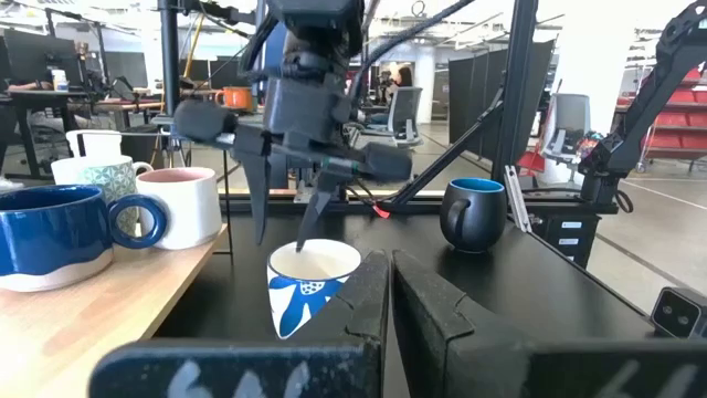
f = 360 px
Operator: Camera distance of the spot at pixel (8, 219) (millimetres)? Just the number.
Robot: 325
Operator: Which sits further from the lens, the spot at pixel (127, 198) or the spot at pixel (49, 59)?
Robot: spot at pixel (49, 59)
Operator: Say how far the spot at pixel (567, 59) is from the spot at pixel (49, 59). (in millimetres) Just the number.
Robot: 5268
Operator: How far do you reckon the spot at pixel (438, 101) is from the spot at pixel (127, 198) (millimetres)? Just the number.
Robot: 4698
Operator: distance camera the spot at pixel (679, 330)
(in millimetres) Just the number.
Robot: 388
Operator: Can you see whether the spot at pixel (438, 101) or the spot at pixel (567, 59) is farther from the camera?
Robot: spot at pixel (438, 101)
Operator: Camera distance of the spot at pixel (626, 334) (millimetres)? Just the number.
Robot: 403
